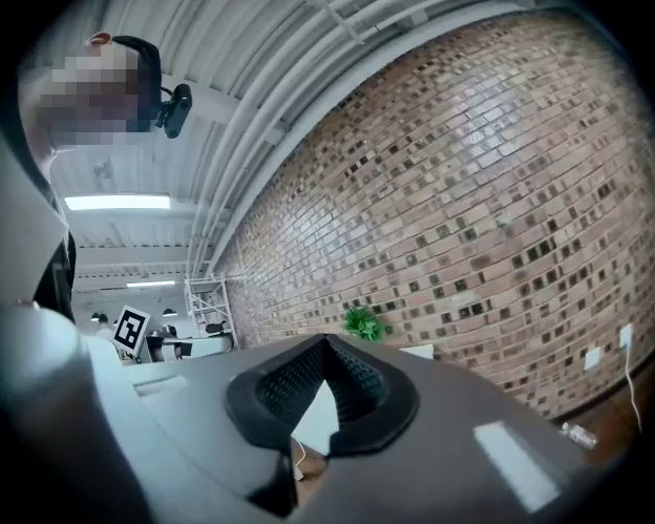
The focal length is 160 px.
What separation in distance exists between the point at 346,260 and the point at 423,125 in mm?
843

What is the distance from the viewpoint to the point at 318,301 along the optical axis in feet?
3.52

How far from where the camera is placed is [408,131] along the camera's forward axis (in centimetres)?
62.1

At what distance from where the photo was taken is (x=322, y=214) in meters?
1.02

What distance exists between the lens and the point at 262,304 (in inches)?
63.38

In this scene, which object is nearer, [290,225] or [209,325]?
[290,225]

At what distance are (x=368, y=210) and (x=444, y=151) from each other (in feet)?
1.55

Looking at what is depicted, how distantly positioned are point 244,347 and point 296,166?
2606 mm

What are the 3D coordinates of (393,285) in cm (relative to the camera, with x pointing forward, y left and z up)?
(74.4, -32.3, -11.5)

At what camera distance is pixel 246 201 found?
182.5cm

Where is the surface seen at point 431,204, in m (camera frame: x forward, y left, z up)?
(0.606, -0.464, 0.255)

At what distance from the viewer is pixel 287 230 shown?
1.27m

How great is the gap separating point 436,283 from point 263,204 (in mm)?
1613

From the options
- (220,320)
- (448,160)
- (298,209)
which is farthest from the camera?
(220,320)

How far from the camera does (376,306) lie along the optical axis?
0.81 m

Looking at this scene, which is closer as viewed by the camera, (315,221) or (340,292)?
(340,292)

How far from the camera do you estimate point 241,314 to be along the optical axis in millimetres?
2064

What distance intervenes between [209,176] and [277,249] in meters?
1.10

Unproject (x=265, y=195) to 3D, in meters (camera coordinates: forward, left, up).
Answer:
(1.511, 0.650, 0.687)

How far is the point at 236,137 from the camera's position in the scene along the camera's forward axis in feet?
3.96

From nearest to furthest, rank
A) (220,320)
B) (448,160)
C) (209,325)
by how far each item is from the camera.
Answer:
(448,160) < (209,325) < (220,320)

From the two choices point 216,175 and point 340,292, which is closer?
point 340,292

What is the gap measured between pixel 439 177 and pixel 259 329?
6.833ft
